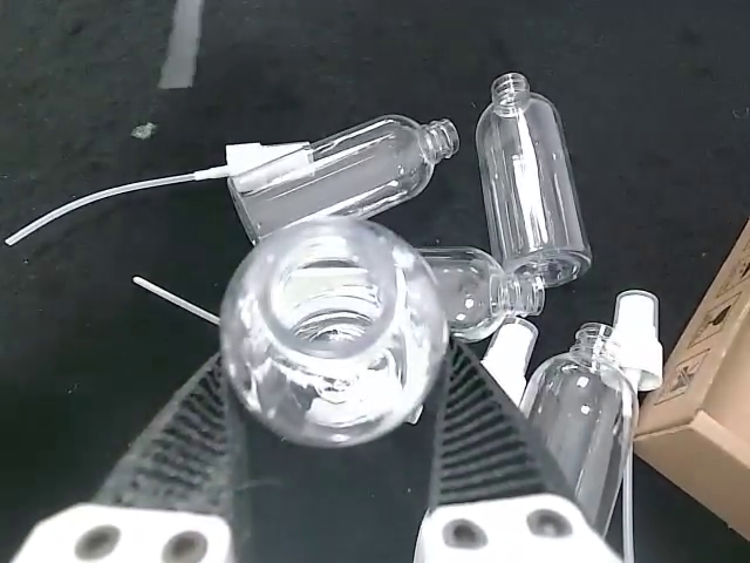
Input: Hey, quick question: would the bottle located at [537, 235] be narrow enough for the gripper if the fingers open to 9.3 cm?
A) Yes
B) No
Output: A
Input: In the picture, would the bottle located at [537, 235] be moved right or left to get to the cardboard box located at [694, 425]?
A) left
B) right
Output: B
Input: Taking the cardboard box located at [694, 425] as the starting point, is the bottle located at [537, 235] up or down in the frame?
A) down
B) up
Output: B
